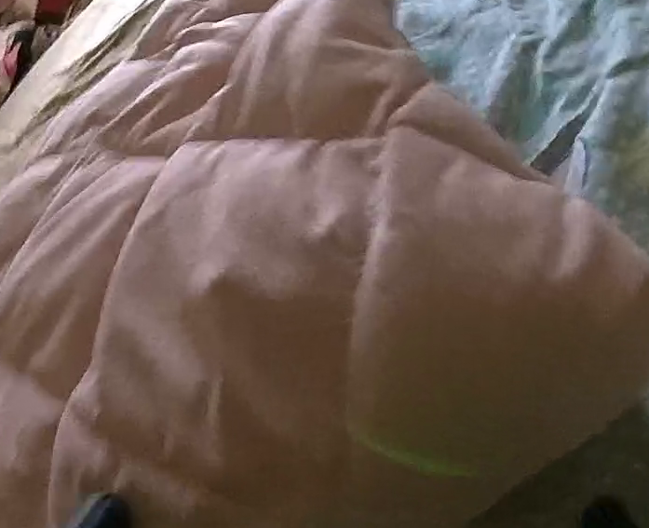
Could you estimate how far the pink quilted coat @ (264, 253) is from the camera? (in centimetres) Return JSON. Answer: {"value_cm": 10}
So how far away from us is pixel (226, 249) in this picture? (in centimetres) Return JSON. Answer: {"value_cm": 10}
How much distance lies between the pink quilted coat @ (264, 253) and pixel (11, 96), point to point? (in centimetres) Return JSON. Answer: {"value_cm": 180}
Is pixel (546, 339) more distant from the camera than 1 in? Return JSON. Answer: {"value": true}
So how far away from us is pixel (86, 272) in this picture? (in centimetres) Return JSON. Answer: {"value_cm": 13}
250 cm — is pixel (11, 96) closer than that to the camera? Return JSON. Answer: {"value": true}
